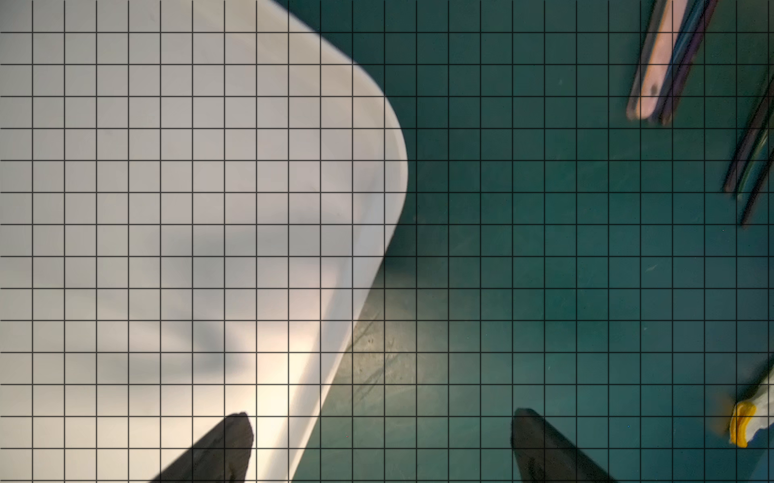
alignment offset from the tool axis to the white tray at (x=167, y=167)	Left 0.073 m, up 0.072 m.
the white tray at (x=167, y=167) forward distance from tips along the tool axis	0.032 m.
